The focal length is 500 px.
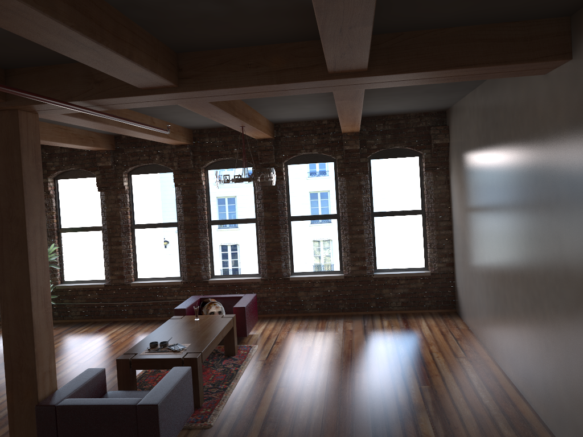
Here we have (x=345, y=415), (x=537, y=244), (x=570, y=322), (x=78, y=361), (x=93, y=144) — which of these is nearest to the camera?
(x=570, y=322)

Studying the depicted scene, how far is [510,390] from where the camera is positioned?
5.34 meters

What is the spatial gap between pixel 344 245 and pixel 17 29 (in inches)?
274

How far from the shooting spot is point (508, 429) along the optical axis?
4.51 metres

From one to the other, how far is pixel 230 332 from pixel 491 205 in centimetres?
376

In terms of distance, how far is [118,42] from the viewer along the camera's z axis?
295 centimetres

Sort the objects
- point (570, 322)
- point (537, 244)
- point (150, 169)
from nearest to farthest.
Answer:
point (570, 322), point (537, 244), point (150, 169)

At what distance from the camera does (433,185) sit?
8.53m

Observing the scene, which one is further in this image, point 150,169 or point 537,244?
point 150,169

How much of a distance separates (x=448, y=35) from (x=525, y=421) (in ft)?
11.6

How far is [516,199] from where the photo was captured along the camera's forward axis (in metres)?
5.05

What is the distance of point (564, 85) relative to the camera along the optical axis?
3775 mm

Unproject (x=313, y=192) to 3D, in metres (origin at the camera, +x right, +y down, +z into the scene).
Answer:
(0.39, -0.06, 8.98)

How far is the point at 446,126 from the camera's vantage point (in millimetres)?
8267

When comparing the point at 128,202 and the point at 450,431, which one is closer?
the point at 450,431

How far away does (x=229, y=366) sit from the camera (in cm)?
650

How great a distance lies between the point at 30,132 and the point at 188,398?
2.83m

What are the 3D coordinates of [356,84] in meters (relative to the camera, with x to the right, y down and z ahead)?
(0.53, -0.89, 4.07)

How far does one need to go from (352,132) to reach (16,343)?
580 centimetres

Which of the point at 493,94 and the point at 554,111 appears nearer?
the point at 554,111

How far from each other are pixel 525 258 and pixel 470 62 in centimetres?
219

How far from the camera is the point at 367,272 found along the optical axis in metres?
8.72

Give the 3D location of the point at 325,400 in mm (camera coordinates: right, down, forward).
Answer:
(360, 2179, 5355)
